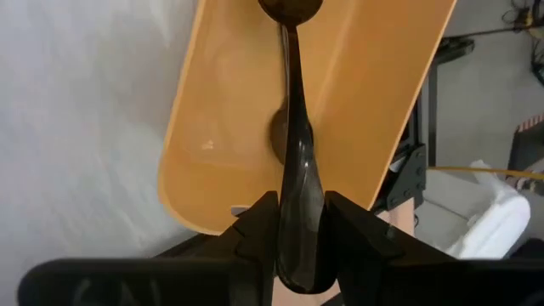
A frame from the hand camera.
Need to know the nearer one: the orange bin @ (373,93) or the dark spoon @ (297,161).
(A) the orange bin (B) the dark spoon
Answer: B
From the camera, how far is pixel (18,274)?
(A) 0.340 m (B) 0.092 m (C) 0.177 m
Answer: C
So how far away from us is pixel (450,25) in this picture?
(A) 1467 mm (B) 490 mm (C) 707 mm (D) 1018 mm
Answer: A
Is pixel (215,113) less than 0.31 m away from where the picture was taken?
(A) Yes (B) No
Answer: A
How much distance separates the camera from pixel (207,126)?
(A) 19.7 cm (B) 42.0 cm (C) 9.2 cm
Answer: A
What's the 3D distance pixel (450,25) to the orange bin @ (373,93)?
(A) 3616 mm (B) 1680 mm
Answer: B
